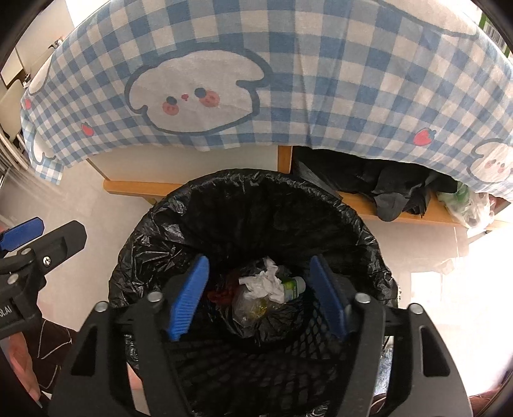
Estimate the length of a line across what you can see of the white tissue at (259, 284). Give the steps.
True size: about 5.8 cm
Edge pixels: (247, 288), (279, 279)
Size in pixels = sqrt((279 - 247)^2 + (288 - 279)^2) = 33 px
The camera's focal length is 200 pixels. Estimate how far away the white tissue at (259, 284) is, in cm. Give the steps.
Distance = focal length * true size / size in pixels = 200 * 5.8 / 33 = 35.2 cm
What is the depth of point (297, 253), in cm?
29.7
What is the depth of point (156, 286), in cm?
21.1
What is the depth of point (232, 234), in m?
0.290
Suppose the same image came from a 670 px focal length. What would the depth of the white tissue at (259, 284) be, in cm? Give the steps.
Distance = focal length * true size / size in pixels = 670 * 5.8 / 33 = 117.8 cm
